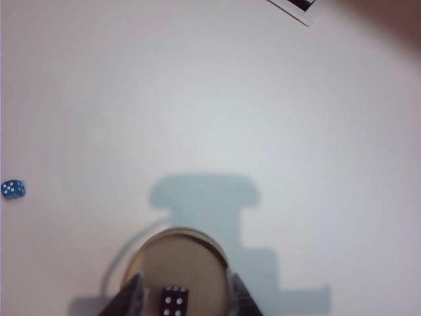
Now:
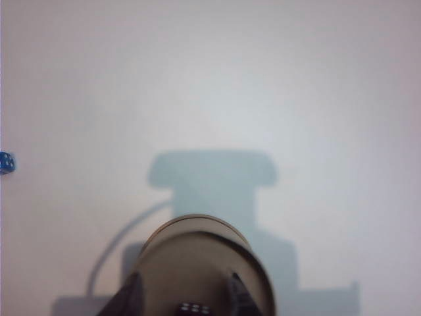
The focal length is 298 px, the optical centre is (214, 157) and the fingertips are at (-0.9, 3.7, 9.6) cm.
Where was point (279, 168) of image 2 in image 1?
[261, 189]
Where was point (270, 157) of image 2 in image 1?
[253, 180]
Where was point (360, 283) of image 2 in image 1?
[332, 285]
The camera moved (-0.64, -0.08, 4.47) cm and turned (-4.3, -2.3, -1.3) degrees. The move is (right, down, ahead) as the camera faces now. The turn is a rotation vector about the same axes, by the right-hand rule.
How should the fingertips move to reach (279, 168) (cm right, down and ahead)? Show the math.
In image 1: (261, 189)
Lens distortion: small
Corrected for the turn = (261, 189) rotated by (4.3, 2.3, 1.3) degrees = (273, 168)
Disparity in x = 273 - 279 = -6 px, too small to triangulate
Depth by eye ≈ 21.3 cm
Right of the camera = (x - centre x) · depth / focal length = (279 - 214) · 21.3 / 298 = 4.6 cm
Down from the camera = (y - centre y) · depth / focal length = (168 - 157) · 21.3 / 298 = 0.8 cm
Offset = (right, down, depth) - fingertips = (4.6, 0.8, 21.3) - (-0.9, 3.7, 9.6) = (5.5, -2.9, 11.7) cm
If I closed now, would that point be between the fingertips? no
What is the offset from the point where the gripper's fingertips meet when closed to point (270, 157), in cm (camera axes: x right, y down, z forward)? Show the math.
In image 1: (253, 180)
Lens distortion: small
Corrected for the turn = (253, 180) rotated by (4.3, 2.3, 1.3) degrees = (265, 159)
Disparity in x = 265 - 270 = -5 px, too small to triangulate
Depth by eye ≈ 21.4 cm
Right of the camera = (x - centre x) · depth / focal length = (270 - 214) · 21.4 / 298 = 4.0 cm
Down from the camera = (y - centre y) · depth / focal length = (157 - 157) · 21.4 / 298 = 0.0 cm
Offset = (right, down, depth) - fingertips = (4.0, 0.0, 21.4) - (-0.9, 3.7, 9.6) = (4.9, -3.7, 11.8) cm
If I closed now, would that point be between the fingertips? no
